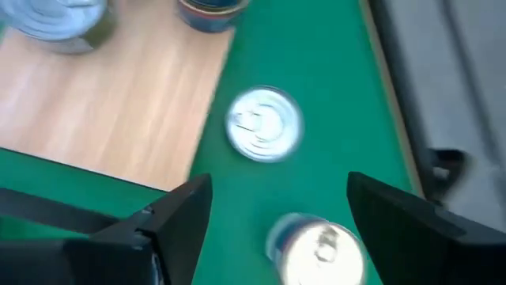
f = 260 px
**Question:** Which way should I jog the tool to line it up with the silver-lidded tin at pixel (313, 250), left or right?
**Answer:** Right.

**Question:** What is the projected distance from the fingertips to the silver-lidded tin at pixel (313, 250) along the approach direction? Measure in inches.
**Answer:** 4.0 inches.

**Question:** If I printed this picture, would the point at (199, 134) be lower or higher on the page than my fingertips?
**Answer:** Higher.

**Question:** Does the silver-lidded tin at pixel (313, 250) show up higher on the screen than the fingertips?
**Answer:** No.

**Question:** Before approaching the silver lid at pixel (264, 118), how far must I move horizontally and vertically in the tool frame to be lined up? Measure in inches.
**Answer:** 0.1 inches right, 0.8 inches down.

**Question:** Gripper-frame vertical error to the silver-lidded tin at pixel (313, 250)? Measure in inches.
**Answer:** 5.1 inches down.

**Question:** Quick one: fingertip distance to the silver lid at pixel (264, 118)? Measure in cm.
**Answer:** 18.8 centimetres.

